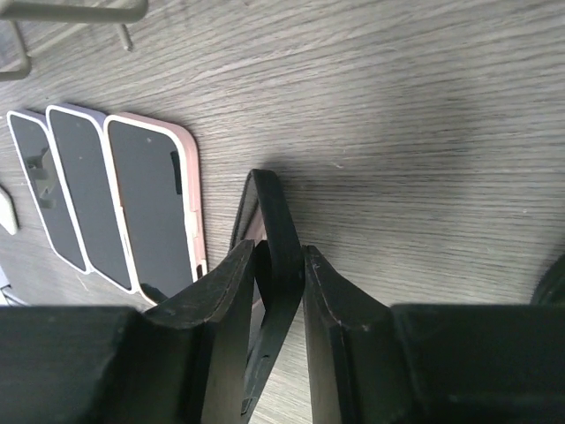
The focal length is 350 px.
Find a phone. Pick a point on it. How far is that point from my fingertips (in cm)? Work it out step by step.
Where the fingertips would meet: at (277, 253), depth ≈ 14.9 cm
Phone: at (28, 125), depth ≈ 28.3 cm
Forward = object depth - fingertip depth = 28.3 - 14.9 = 13.4 cm
Right of the fingertips ≈ -20.8 cm
Down from the fingertips ≈ -8.9 cm
Distance = √(forward² + right² + down²) = √(13.4² + (-20.8)² + (-8.9)²) = 26.3 cm
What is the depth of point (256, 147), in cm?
17.0
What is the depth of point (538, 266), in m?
0.12
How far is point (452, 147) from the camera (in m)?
0.12
